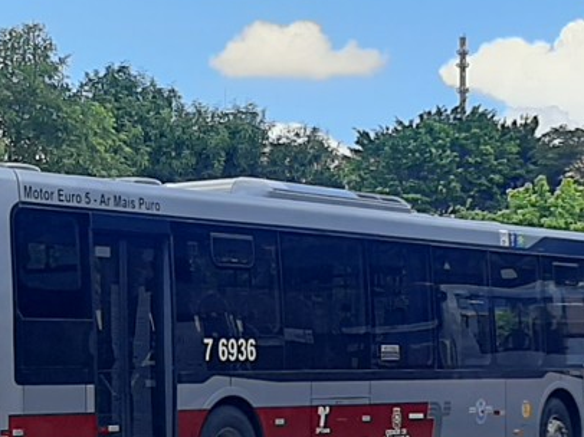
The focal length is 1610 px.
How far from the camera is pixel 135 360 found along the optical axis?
54.4 ft

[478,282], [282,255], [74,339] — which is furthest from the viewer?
[478,282]

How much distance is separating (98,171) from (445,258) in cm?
940

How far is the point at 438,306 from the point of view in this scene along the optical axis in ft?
69.2

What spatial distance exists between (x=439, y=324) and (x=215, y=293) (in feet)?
14.6

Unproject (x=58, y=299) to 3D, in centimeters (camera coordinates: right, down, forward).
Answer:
(-228, 79, 1563)

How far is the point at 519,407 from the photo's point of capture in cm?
2256

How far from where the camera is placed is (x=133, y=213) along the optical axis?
659 inches

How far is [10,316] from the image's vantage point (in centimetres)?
1503

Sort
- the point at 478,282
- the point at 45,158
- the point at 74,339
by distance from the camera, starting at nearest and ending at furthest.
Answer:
the point at 74,339 → the point at 478,282 → the point at 45,158

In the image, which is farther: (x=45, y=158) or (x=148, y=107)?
(x=148, y=107)

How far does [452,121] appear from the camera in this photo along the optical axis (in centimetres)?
8020

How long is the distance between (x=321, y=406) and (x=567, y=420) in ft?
20.1

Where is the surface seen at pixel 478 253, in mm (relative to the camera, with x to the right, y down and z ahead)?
(2531, 478, 22000)

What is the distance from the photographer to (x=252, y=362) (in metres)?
18.0

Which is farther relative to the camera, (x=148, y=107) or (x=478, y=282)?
(x=148, y=107)

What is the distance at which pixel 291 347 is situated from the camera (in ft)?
60.9

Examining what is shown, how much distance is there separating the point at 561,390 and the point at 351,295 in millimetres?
5280

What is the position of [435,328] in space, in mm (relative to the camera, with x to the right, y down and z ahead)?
(1854, 1426, 20975)

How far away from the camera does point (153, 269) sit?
55.6 feet

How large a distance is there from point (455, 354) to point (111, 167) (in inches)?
404

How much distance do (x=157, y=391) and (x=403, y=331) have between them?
4641 millimetres

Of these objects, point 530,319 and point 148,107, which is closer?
point 530,319
